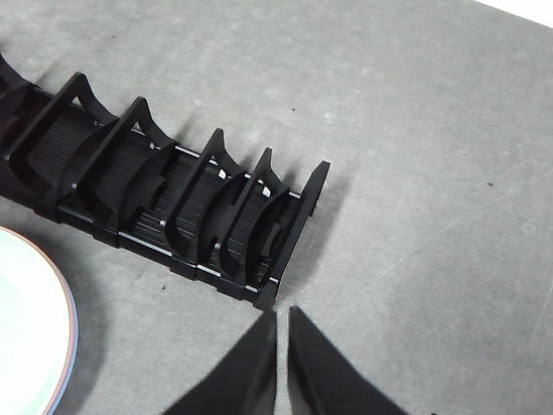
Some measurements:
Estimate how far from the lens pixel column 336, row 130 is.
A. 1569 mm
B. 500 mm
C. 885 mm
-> B
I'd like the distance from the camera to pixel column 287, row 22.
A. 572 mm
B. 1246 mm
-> A
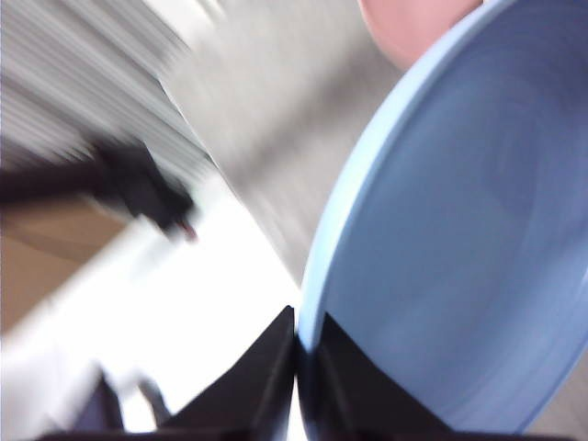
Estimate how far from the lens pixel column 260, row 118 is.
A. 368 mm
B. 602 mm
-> B
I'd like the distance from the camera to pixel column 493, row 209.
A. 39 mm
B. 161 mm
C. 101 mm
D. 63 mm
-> B
